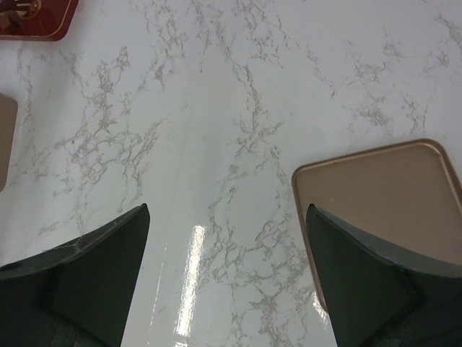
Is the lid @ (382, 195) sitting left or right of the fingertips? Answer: Right.
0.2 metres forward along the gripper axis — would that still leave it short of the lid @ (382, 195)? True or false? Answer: False.
